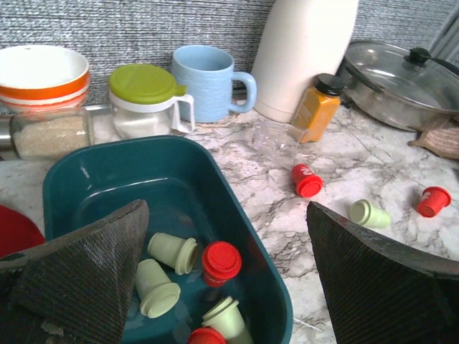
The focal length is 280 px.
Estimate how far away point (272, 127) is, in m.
0.416
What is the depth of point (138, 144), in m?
0.306
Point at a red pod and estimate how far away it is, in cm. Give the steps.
Position in the image: (222, 261)
Opposite edges: (221, 241), (221, 284)
Size in pixels = 284 - 241 = 43 px
Real size ≈ 4.0 cm
Distance from the camera = focal length * real size / size in pixels = 280 * 4.0 / 43 = 26.0 cm
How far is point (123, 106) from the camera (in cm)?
34.0
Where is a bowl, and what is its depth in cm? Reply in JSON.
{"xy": [44, 78], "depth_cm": 38.1}
